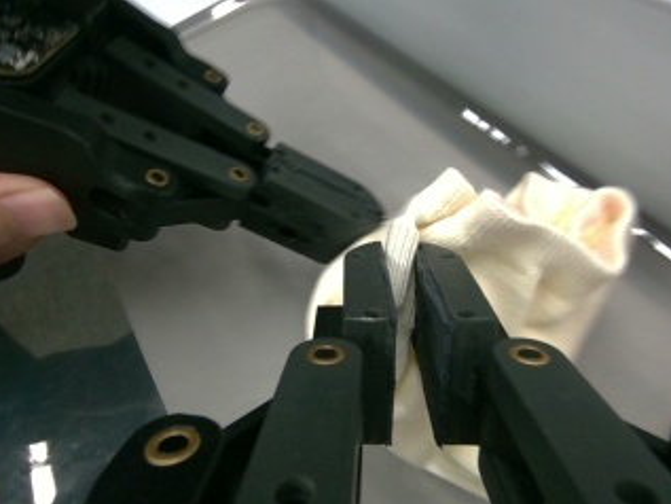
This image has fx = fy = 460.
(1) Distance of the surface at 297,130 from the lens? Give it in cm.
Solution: 21.8 cm.
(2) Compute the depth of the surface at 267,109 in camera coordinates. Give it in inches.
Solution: 9.1 in.
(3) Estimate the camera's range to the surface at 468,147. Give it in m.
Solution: 0.193 m.
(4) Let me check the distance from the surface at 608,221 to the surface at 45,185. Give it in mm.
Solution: 122 mm.
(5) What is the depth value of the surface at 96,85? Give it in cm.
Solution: 12.9 cm.
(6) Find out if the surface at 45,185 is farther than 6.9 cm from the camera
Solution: Yes.
